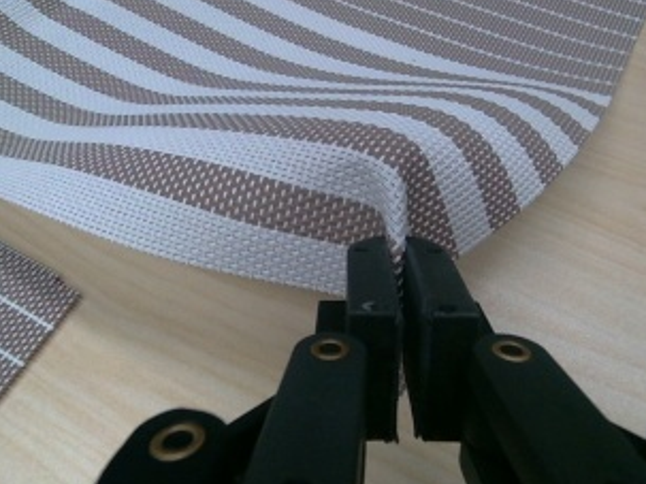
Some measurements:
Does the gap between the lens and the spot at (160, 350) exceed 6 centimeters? Yes.
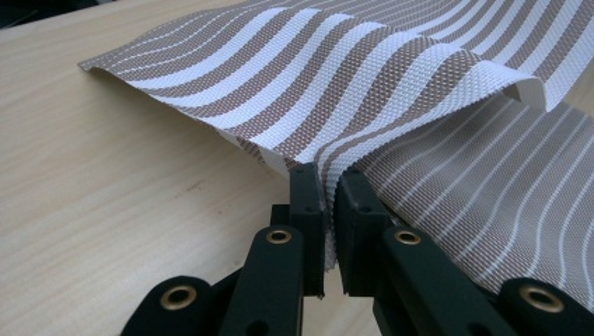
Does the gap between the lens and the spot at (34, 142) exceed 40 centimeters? No.
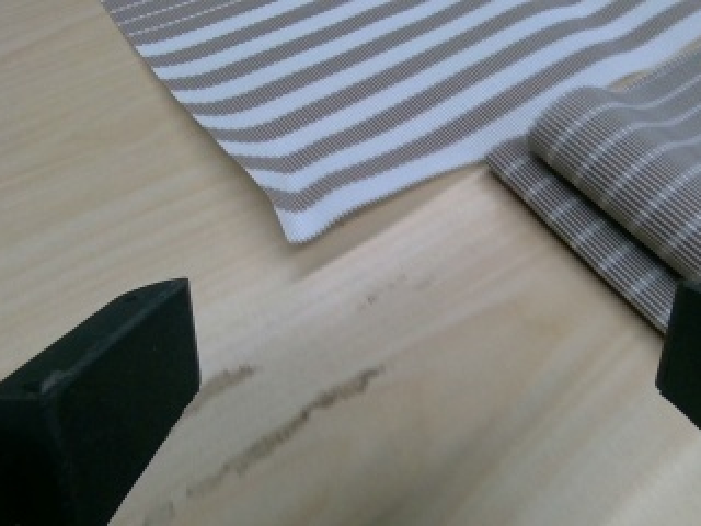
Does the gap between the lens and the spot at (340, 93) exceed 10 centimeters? Yes.
